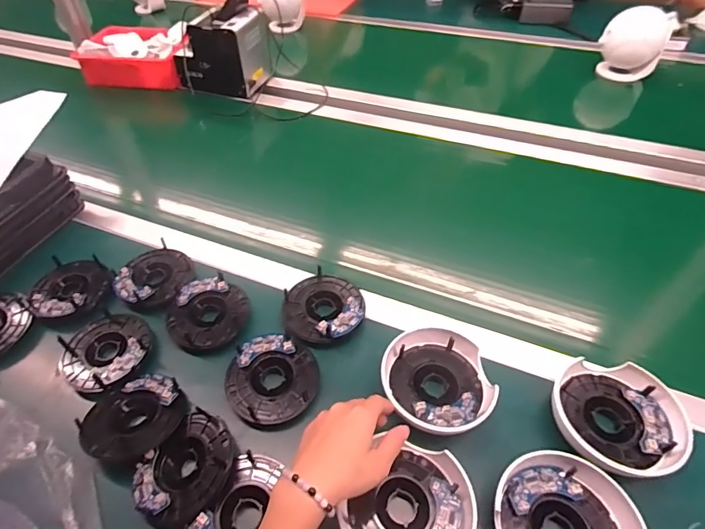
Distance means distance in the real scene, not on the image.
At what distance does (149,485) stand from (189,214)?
0.419 m

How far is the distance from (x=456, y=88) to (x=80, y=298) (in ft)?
4.791

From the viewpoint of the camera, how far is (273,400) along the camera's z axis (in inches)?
17.98

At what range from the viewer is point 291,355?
492 mm

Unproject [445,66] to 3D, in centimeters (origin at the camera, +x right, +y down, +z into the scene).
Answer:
(33.3, -72.1, 158.7)

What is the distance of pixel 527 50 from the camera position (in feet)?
4.972

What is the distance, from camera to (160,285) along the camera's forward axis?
0.557 metres

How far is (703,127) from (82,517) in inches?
68.42

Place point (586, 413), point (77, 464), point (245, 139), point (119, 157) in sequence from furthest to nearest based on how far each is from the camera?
point (119, 157) > point (245, 139) > point (586, 413) > point (77, 464)

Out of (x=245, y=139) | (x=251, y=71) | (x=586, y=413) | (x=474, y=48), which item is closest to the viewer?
(x=586, y=413)

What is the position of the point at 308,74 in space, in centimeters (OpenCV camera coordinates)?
(-17.2, -71.7, 160.3)

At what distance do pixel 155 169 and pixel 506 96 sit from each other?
127.2cm

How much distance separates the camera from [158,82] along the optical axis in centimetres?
97.6

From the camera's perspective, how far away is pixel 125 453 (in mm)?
403

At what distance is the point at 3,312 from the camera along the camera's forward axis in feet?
1.727

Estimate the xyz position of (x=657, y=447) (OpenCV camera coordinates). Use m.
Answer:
(0.286, 0.173, 0.426)

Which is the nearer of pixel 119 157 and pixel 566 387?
pixel 566 387

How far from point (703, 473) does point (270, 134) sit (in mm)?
968

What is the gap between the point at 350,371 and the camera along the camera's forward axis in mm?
513

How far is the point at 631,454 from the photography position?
43.2cm

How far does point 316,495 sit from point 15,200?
0.591m

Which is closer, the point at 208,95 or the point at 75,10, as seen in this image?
the point at 208,95

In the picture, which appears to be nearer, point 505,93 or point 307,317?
point 307,317
